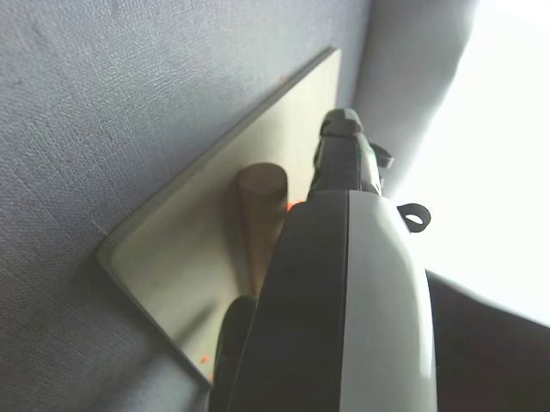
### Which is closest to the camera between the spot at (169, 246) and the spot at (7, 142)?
I'd say the spot at (7, 142).

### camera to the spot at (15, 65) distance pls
Roughly 6.2 centimetres from the viewpoint.

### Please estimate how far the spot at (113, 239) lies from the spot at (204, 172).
Just about 4.8 centimetres.

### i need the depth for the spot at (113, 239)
I'd say 9.9 centimetres.

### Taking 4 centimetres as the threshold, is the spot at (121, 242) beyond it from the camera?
yes

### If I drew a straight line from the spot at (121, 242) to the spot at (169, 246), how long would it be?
My estimate is 2.5 centimetres.

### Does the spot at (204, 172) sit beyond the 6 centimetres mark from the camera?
yes

